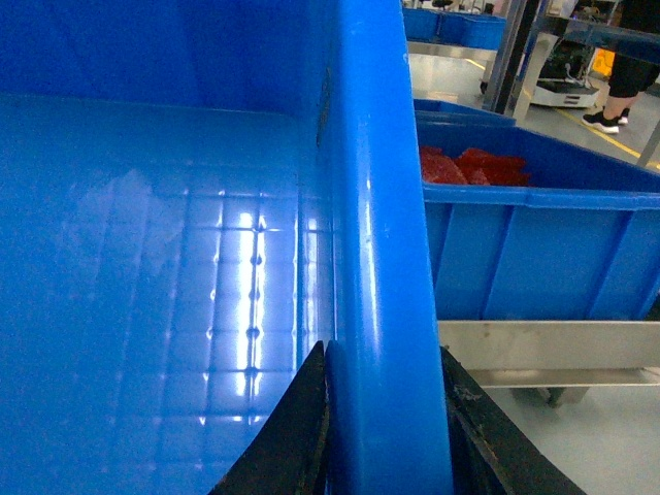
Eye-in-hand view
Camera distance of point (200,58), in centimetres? 26 centimetres.
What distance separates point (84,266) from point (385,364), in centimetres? 22 centimetres.
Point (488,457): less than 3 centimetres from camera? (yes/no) No.
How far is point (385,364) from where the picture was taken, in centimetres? 7 centimetres.
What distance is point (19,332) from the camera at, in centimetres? 21 centimetres.
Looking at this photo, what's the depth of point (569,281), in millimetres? 478 millimetres.
